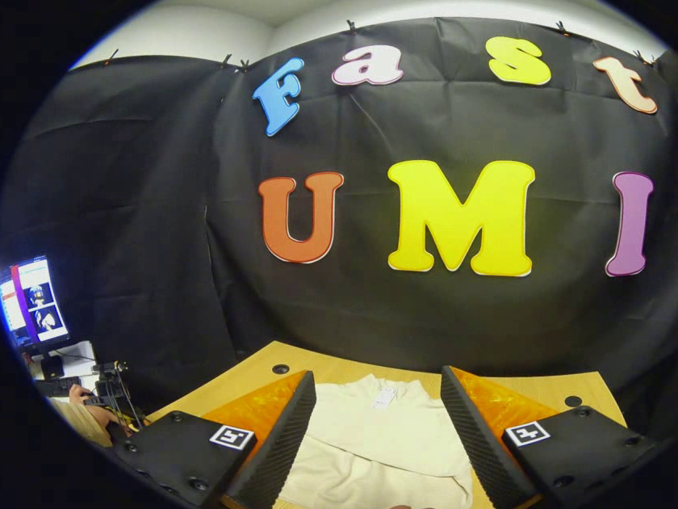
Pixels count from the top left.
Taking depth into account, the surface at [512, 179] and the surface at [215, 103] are 110.0 centimeters apart.
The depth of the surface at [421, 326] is 66.3 centimeters.
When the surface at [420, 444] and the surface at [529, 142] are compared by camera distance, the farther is the surface at [529, 142].
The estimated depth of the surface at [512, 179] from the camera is 48.4 centimeters.
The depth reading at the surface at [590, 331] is 42.8 centimeters.
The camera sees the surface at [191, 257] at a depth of 85.9 centimeters.
